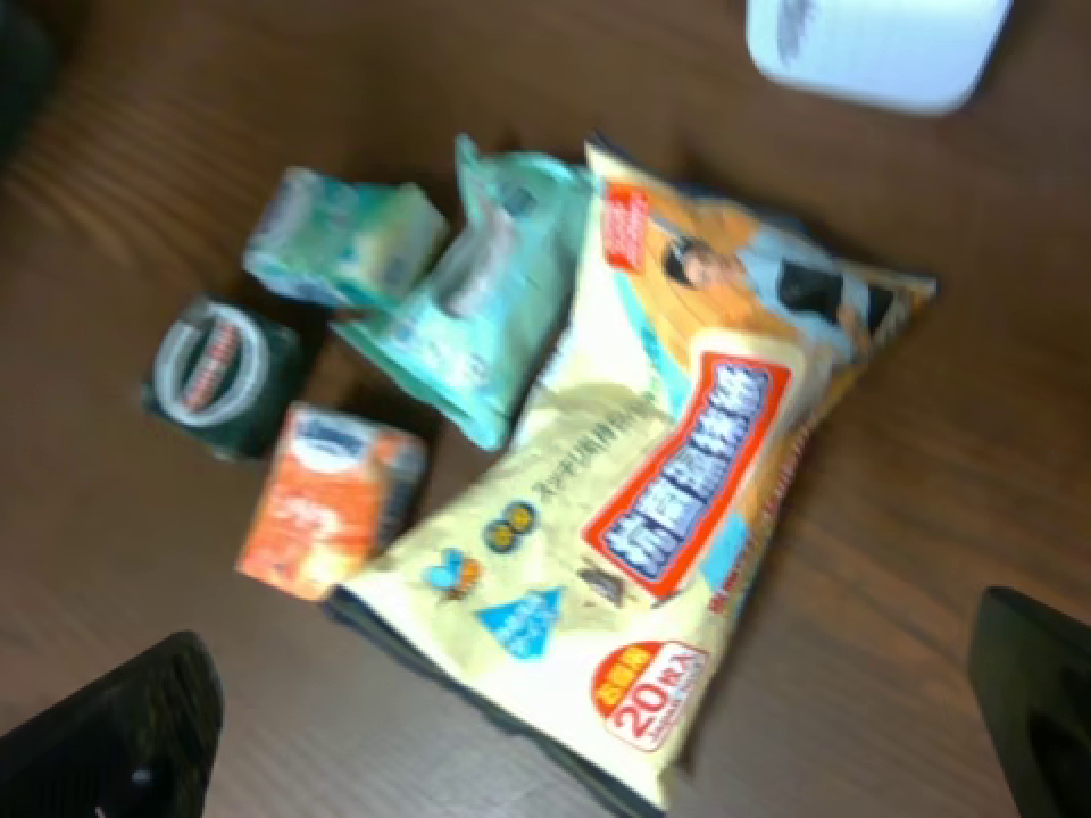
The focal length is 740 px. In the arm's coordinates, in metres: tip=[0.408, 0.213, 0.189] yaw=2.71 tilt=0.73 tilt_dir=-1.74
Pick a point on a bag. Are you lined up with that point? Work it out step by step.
Bag: pixel (555, 594)
Spot straight below the gripper: (677, 639)
Gap right in the image ≈ -0.040 m
Gap up in the image ≈ 0.013 m
Image right, in the arm's axes = (cos(yaw), sin(yaw)) = (cos(2.71), sin(2.71)) = (-0.908, 0.418)
Image up, in the arm's axes = (-sin(yaw), cos(yaw)) = (-0.418, -0.908)
Move = gap right × image right + gap up × image up = -0.040 × (-0.908, 0.418) + 0.013 × (-0.418, -0.908) = (0.031, -0.029) m
Target = tip + move = (0.408, 0.213) + (0.031, -0.029) = (0.439, 0.184) m
Distance to move = √(0.031² + (-0.029)²) = 0.042 m
Lined up (within 0.02 m)? 0.042 ≥ 0.02, so no
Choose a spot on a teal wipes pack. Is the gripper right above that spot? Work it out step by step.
Teal wipes pack: pixel (457, 341)
Spot straight below the gripper: (677, 639)
Gap right in the image ≈ -0.083 m
Gap up in the image ≈ 0.109 m
Image right, in the arm's axes = (cos(yaw), sin(yaw)) = (cos(2.71), sin(2.71)) = (-0.908, 0.418)
Image up, in the arm's axes = (-sin(yaw), cos(yaw)) = (-0.418, -0.908)
Move = gap right × image right + gap up × image up = -0.083 × (-0.908, 0.418) + 0.109 × (-0.418, -0.908) = (0.030, -0.134) m
Target = tip + move = (0.408, 0.213) + (0.030, -0.134) = (0.438, 0.079) m
Distance to move = √(0.030² + (-0.134)²) = 0.137 m
Lined up (within 0.02 m)? 0.137 ≥ 0.02, so no
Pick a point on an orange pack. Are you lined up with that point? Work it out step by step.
Orange pack: pixel (346, 469)
Spot straight below the gripper: (677, 639)
Gap right in the image ≈ -0.129 m
Gap up in the image ≈ 0.062 m
Image right, in the arm's axes = (cos(yaw), sin(yaw)) = (cos(2.71), sin(2.71)) = (-0.908, 0.418)
Image up, in the arm's axes = (-sin(yaw), cos(yaw)) = (-0.418, -0.908)
Move = gap right × image right + gap up × image up = -0.129 × (-0.908, 0.418) + 0.062 × (-0.418, -0.908) = (0.091, -0.110) m
Target = tip + move = (0.408, 0.213) + (0.091, -0.110) = (0.499, 0.103) m
Distance to move = √(0.091² + (-0.110)²) = 0.143 m
Lined up (within 0.02 m)? 0.143 ≥ 0.02, so no
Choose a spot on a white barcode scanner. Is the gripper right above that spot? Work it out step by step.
White barcode scanner: pixel (878, 53)
Spot straight below the gripper: (677, 639)
Gap right in the image ≈ 0.082 m
Gap up in the image ≈ 0.211 m
Image right, in the arm's axes = (cos(yaw), sin(yaw)) = (cos(2.71), sin(2.71)) = (-0.908, 0.418)
Image up, in the arm's axes = (-sin(yaw), cos(yaw)) = (-0.418, -0.908)
Move = gap right × image right + gap up × image up = 0.082 × (-0.908, 0.418) + 0.211 × (-0.418, -0.908) = (-0.163, -0.157) m
Target = tip + move = (0.408, 0.213) + (-0.163, -0.157) = (0.245, 0.056) m
Distance to move = √((-0.163)² + (-0.157)²) = 0.226 m
Lined up (within 0.02 m)? 0.226 ≥ 0.02, so no
